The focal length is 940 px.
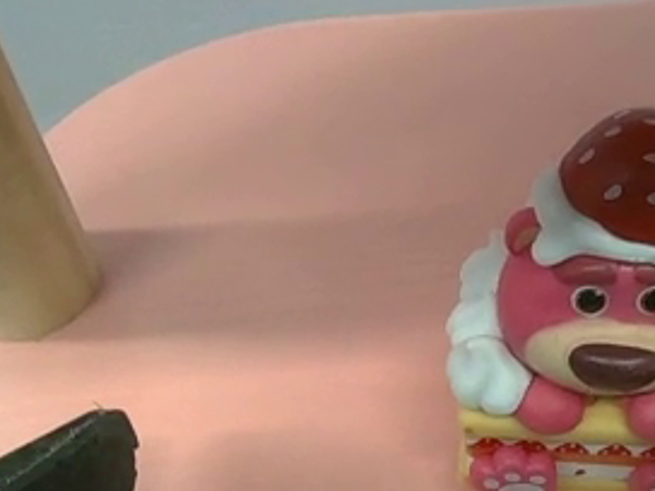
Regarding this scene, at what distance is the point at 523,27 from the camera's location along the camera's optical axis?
258 millimetres

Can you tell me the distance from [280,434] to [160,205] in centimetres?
6.9

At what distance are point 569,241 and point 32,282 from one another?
0.369ft

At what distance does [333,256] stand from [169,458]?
5.6cm

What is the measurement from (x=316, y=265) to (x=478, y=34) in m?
0.09

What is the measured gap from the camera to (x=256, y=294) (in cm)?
20.4

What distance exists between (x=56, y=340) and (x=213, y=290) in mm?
33

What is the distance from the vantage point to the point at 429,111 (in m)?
0.24

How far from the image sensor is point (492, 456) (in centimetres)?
15.9

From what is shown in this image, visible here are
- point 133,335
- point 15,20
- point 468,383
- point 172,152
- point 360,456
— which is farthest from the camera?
point 15,20

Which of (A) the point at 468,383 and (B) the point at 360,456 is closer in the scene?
(A) the point at 468,383

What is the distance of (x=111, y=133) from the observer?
24.4 cm

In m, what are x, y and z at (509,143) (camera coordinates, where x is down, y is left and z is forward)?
(-0.025, -0.045, 0.227)

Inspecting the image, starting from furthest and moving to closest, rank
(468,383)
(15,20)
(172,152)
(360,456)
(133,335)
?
(15,20) → (172,152) → (133,335) → (360,456) → (468,383)

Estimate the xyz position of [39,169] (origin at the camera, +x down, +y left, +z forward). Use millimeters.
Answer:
(-14, 53, 186)

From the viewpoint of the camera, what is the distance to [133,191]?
0.750ft

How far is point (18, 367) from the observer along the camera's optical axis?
19.9cm

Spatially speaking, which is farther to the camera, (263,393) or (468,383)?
(263,393)

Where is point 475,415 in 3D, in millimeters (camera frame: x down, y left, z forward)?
(28, -25, 154)

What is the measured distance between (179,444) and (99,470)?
0.04 meters

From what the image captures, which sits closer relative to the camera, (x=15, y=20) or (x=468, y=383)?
(x=468, y=383)

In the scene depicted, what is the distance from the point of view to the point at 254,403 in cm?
18.6

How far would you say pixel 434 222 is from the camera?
0.697 feet
